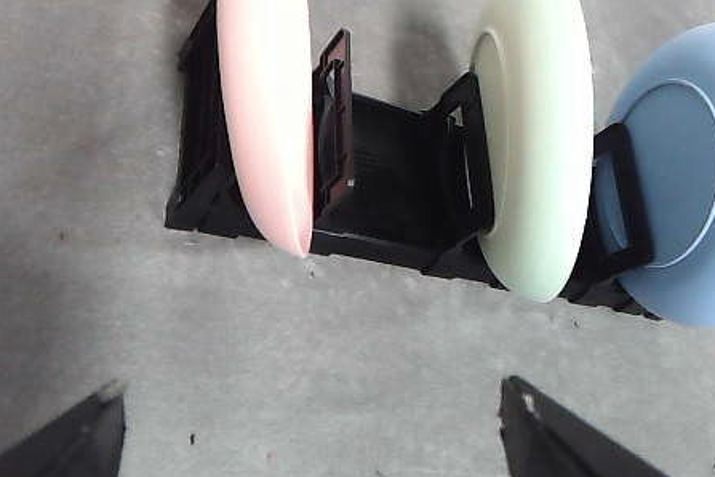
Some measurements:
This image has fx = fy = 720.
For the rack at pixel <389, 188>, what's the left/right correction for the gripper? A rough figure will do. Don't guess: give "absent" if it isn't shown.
5 cm right.

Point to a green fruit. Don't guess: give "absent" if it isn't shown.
absent

